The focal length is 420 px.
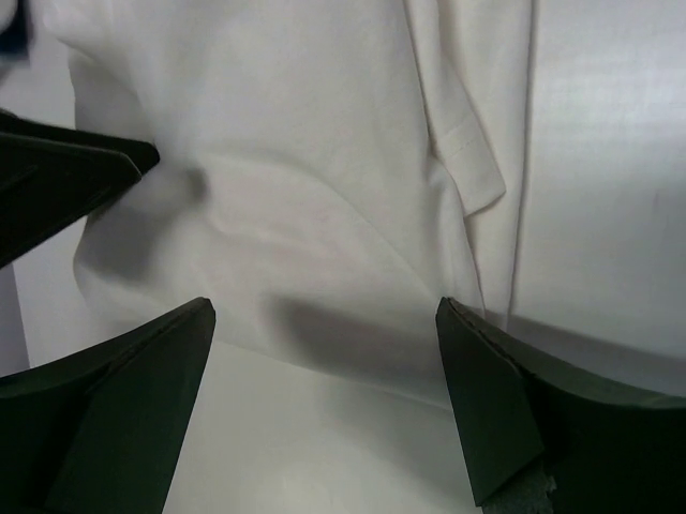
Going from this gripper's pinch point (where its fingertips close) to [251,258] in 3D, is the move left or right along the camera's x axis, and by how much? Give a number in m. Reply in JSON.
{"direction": "left", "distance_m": 0.038}

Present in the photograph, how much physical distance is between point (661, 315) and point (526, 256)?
3.7 cm

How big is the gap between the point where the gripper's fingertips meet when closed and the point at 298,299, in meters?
0.043

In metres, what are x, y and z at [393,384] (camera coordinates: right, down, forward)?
(0.020, 0.049, 0.168)

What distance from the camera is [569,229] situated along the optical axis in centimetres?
12.0

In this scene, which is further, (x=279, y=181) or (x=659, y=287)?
(x=279, y=181)

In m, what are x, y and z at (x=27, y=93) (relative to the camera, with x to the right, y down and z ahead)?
(-0.318, -0.171, 0.418)

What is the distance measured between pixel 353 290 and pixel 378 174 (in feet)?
0.160

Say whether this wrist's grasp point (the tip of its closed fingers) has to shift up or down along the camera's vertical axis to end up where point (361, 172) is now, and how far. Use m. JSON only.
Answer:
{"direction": "up", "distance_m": 0.050}

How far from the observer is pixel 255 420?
0.788 feet

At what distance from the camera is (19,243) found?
0.547ft

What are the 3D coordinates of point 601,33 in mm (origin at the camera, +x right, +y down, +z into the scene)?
(67, -60, 108)

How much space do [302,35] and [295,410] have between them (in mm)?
172

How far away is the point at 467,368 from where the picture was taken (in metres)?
0.118

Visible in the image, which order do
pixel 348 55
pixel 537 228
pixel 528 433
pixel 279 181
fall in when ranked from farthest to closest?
1. pixel 279 181
2. pixel 348 55
3. pixel 537 228
4. pixel 528 433

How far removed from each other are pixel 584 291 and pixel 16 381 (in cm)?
13.7

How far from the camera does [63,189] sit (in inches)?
6.66

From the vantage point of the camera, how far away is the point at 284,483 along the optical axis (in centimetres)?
23.2

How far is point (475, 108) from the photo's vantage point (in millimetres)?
132

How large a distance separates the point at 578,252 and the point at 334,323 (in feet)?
0.323

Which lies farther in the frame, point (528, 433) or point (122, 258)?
point (122, 258)

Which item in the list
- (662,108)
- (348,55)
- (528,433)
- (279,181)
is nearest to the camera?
(528,433)

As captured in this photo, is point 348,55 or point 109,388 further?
point 348,55

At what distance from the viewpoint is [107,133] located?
25.9 cm

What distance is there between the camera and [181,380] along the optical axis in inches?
4.73

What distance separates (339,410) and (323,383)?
0.046ft

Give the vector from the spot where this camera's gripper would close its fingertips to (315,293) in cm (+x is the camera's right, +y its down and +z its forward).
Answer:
(-0.6, -0.3, 3.5)
